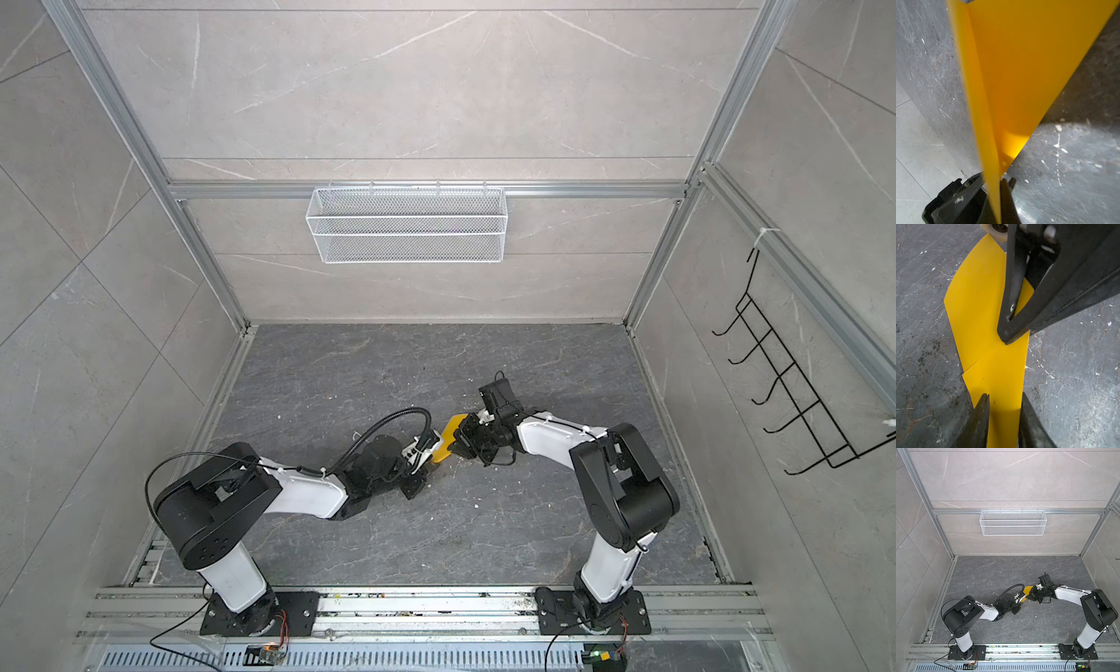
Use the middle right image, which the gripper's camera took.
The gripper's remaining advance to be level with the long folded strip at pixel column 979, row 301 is 6.1 centimeters.
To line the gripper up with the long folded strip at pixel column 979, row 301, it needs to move 2.1 centimeters to the left.
